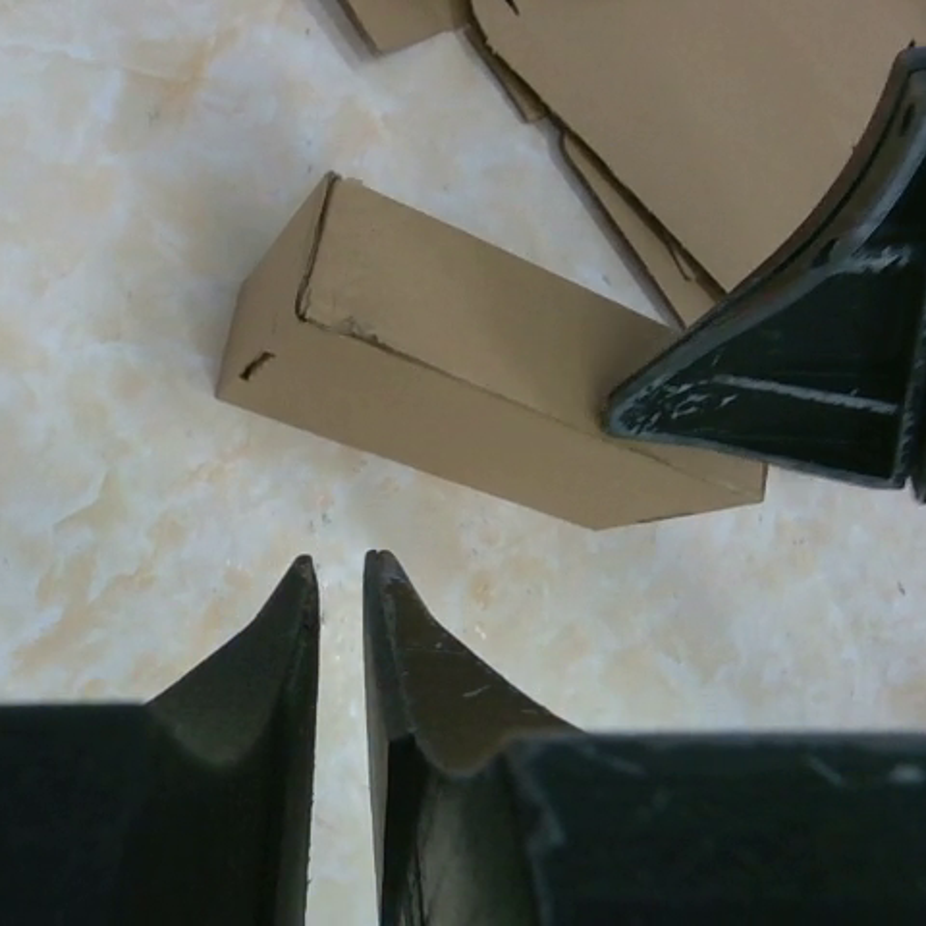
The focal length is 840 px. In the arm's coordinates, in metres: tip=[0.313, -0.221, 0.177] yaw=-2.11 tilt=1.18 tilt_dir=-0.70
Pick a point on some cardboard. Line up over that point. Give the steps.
Cardboard: at (419, 348)
Spot straight below the gripper: (174, 632)
Offset right in the picture ≈ 0.049 m
Offset up in the picture ≈ 0.078 m
Picture right, in the arm's axes = (cos(yaw), sin(yaw)) = (cos(-2.11), sin(-2.11)) = (-0.513, -0.858)
Picture up, in the arm's axes = (-sin(yaw), cos(yaw)) = (0.858, -0.513)
Move = offset right × picture right + offset up × picture up = 0.049 × (-0.513, -0.858) + 0.078 × (0.858, -0.513) = (0.042, -0.082) m
Goal = tip + move = (0.313, -0.221) + (0.042, -0.082) = (0.355, -0.303) m
Distance to move = √(0.042² + (-0.082)²) = 0.092 m
Lined up already (within 0.02 m)? 0.092 ≥ 0.02, so no
